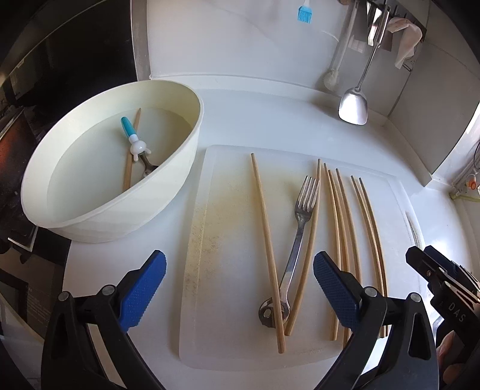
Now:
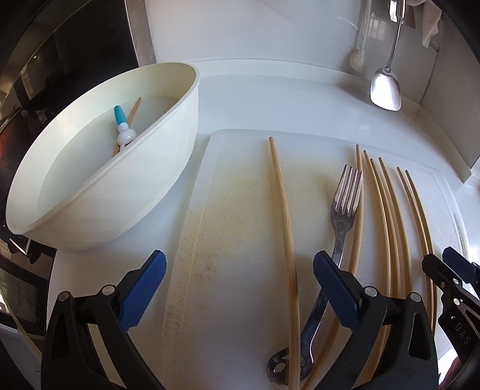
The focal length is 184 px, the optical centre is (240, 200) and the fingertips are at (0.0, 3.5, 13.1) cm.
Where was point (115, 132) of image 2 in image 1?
[123, 140]
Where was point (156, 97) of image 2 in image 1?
[154, 109]
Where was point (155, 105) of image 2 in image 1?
[155, 118]
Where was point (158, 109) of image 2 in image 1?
[159, 121]
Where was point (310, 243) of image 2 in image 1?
[280, 229]
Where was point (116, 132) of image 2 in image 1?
[126, 141]
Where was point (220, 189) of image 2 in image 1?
[217, 191]
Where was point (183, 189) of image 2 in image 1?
[188, 190]
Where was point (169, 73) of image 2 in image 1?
[170, 91]
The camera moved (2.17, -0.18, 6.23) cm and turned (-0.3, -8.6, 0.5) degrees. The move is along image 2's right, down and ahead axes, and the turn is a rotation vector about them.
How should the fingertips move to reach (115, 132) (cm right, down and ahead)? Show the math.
Same point in image 1: (123, 140)
Lens distortion: too large to triangulate
Depth ~ 19.2 cm
Right of the camera ~ -16.8 cm
Down from the camera ~ -9.1 cm
Offset = (right, down, depth) - fingertips = (-16.8, -9.1, 19.2) - (0.0, 3.5, 13.1) = (-16.8, -12.6, 6.1) cm
Between the fingers? no
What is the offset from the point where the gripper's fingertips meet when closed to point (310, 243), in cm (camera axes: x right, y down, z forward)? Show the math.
Same point in image 1: (280, 229)
Lens distortion: too large to triangulate
Depth ~ 12.2 cm
Right of the camera ~ 5.0 cm
Down from the camera ~ 3.1 cm
Offset = (right, down, depth) - fingertips = (5.0, 3.1, 12.2) - (0.0, 3.5, 13.1) = (5.0, -0.4, -0.9) cm
Between the fingers? maybe
